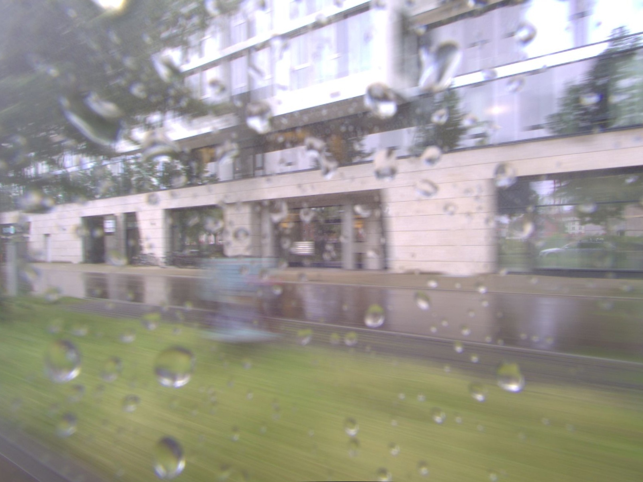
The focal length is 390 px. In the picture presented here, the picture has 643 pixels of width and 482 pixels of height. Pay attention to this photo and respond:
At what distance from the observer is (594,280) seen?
12457 mm

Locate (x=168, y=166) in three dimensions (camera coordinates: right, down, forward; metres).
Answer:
(-10.16, -4.78, 27.16)

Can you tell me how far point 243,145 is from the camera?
454 centimetres

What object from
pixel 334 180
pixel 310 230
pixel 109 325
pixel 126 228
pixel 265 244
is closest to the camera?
pixel 109 325

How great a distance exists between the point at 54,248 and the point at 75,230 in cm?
431

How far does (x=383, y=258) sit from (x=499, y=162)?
7466 millimetres

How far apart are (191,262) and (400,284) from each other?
46.5ft

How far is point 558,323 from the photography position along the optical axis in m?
6.93

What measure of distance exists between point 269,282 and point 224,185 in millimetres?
19774

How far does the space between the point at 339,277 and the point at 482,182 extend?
6.60 metres

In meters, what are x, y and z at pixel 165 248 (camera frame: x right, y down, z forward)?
(-10.25, 0.47, 26.79)

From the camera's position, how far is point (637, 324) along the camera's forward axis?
6649mm

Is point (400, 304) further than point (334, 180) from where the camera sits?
No

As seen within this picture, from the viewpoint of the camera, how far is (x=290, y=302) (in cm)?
1008

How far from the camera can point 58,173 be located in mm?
9755

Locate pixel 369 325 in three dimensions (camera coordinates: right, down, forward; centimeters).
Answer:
(246, 414, 1999)

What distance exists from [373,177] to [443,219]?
12.0 ft

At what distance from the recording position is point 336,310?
8805 millimetres

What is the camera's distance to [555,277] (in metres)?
13.2

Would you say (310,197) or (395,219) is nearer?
(395,219)

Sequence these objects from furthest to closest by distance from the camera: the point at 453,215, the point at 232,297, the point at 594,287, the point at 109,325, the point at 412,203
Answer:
the point at 412,203, the point at 453,215, the point at 594,287, the point at 109,325, the point at 232,297

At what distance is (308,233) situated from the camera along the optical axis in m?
25.2

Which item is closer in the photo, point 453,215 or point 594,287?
point 594,287
